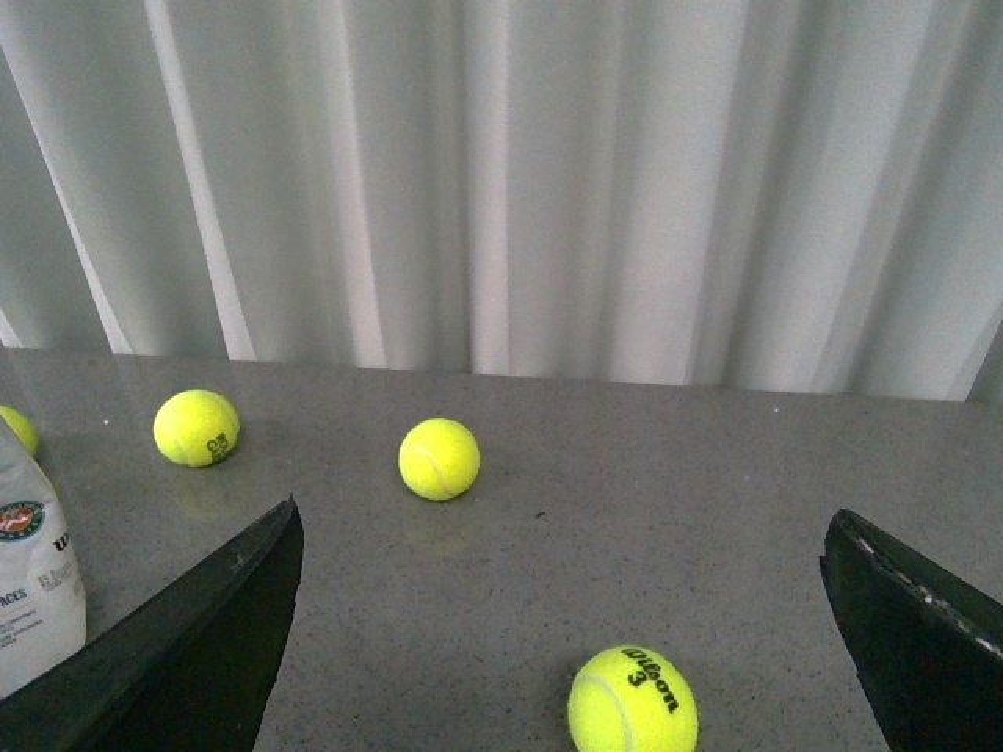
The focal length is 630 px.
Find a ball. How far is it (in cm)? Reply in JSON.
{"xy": [632, 704], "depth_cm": 30.0}
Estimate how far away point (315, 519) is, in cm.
50.2
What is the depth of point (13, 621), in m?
0.343
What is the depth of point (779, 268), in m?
0.655
